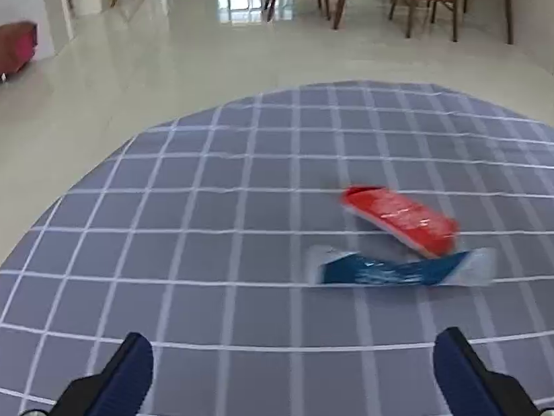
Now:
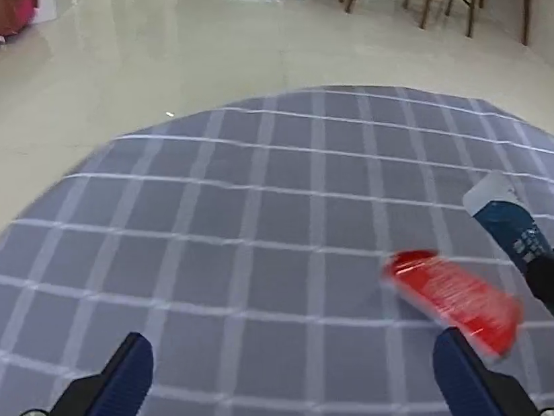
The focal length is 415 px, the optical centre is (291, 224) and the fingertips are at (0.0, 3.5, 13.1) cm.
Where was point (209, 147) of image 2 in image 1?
[212, 134]
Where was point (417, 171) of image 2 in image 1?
[374, 139]
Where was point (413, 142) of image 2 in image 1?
[371, 119]
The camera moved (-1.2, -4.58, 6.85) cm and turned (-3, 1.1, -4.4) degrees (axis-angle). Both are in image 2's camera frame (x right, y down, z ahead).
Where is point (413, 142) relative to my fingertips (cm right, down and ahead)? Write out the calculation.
Same point in image 1: (371, 119)
Lens distortion: small
Corrected for the turn = (371, 119) rotated by (3, -1.1, 4.4) degrees = (373, 102)
Disparity in x = 373 − 413 = -40 px
Pixels from centre = 373 − 291 = 82 px
Depth = (focal length × move right − pixels from centre × move ahead) ÷ disparity = (415 × (-1.2) − 82 × 6.85) ÷ (-40) = (-498 − 561.7) ÷ (-40) = -1059.7 ÷ (-40) = 26.5 cm
Right of the camera ≈ 8.2 cm
Down from the camera ≈ -5.5 cm
From the fingertips = (right, down, depth) − fingertips = (8.2, -5.5, 26.5) − (0.0, 3.5, 13.1) = (8.2, -9.0, 13.4) cm
If I closed now, would that point be between the fingertips? no
